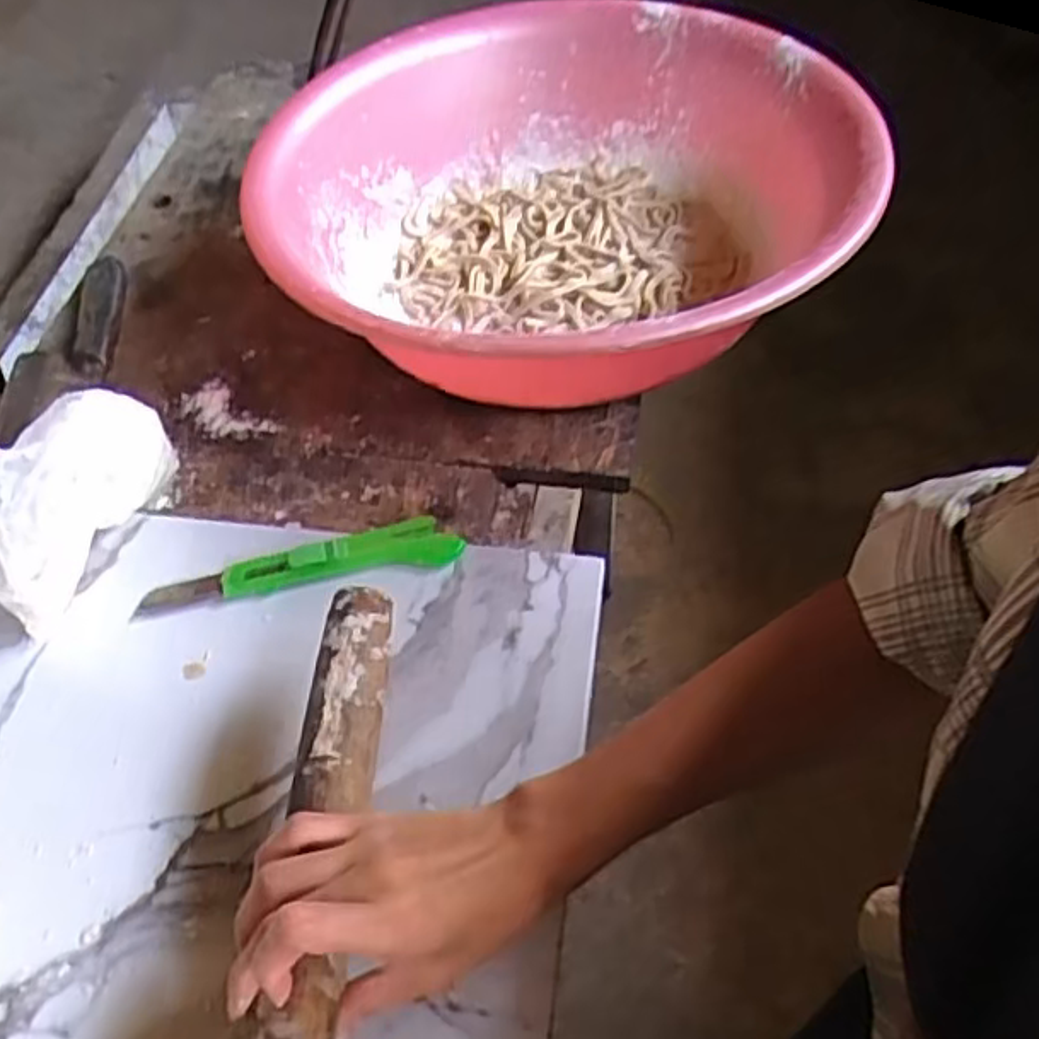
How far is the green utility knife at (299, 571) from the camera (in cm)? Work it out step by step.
Opposite edges: (145, 596), (466, 543)
Physical size across the line of sight ≈ 19.4 cm
Apparent size = √((466 − 145)² + (596 − 543)²) = 325 px
Focal length ≈ 950 px
Distance from the camera = focal length × physical size / apparent size = 950 × 19.4 / 325 = 56.7 cm
